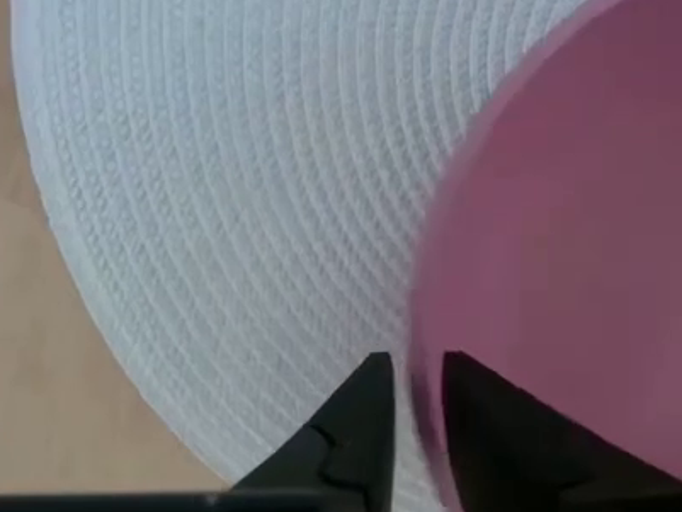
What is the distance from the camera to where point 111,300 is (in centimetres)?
15.5

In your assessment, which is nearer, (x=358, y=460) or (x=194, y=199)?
(x=358, y=460)

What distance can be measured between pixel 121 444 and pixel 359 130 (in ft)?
0.376

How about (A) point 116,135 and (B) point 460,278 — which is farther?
(A) point 116,135

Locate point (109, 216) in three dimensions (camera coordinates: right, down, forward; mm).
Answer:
(-63, -11, 153)

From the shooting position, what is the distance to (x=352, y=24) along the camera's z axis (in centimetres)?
15.6

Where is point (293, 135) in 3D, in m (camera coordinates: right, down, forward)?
(-0.013, -0.034, 0.157)

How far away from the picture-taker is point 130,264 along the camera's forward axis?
0.507ft

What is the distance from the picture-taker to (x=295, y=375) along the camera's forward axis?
0.163 metres

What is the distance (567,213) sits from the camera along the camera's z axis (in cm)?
12.4

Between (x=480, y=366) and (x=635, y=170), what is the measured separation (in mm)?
65

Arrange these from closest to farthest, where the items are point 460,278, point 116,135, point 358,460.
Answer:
point 358,460 < point 460,278 < point 116,135

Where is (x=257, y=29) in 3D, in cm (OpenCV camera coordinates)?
(-2.3, -6.2, 15.3)

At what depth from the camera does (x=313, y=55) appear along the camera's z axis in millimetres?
155

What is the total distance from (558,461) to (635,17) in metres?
0.089

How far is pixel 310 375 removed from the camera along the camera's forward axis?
0.163 metres

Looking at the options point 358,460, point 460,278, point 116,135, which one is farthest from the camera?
point 116,135

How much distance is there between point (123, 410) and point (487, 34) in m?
0.152

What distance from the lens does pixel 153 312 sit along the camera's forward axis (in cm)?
15.6

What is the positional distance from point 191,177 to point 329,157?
39mm

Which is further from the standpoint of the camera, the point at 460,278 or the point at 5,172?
the point at 5,172

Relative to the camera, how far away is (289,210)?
15.8 cm

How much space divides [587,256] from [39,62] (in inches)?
5.78
